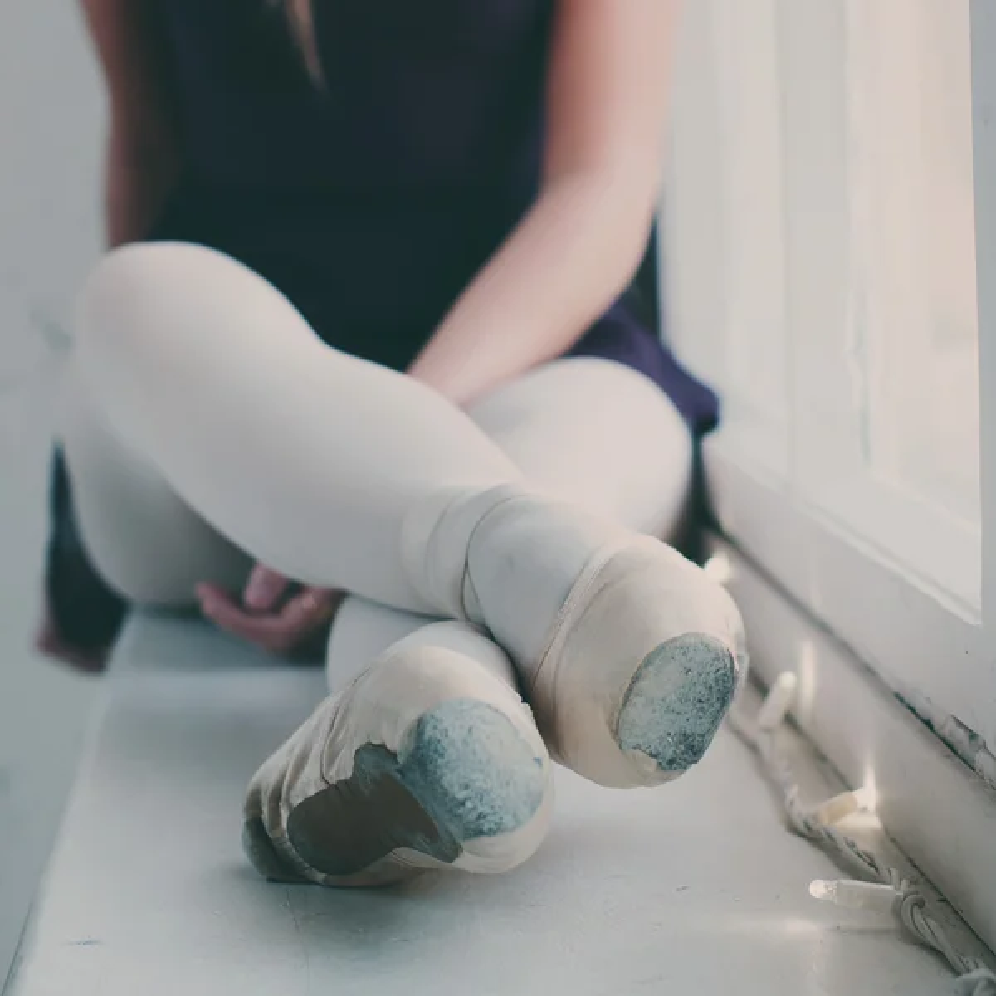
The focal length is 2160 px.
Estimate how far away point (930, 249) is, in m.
1.27
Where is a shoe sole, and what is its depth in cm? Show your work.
Position in the image: (415, 799)
Opposite edges: (253, 862), (535, 756)
Apparent span = √((535 − 253)² + (862 − 756)²) = 301 px
True span ≈ 12.6 cm
Depth = focal length × true span / apparent span = 2160 × 12.6 / 301 = 90.4 cm
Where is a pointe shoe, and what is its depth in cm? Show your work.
Position in the image: (590, 628)
Opposite edges: (437, 498), (716, 731)
Apparent span = √((716 − 437)² + (731 − 498)²) = 363 px
True span ≈ 16.1 cm
Depth = focal length × true span / apparent span = 2160 × 16.1 / 363 = 95.8 cm
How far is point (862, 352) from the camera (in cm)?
132.8
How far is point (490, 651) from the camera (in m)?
0.99
